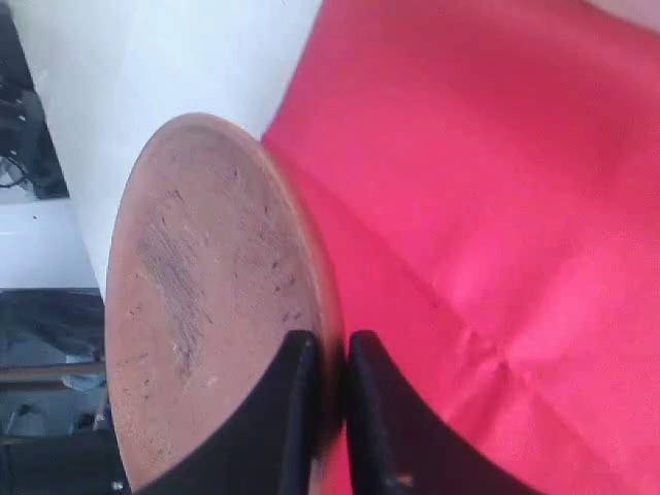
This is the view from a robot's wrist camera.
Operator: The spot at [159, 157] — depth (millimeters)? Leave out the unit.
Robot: 179
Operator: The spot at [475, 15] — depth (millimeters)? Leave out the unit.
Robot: 244
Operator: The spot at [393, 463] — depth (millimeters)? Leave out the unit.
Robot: 69
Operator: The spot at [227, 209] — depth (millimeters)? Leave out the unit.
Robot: 155
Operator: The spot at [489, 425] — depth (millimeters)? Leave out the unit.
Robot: 227
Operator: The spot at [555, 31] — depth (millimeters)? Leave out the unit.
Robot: 212
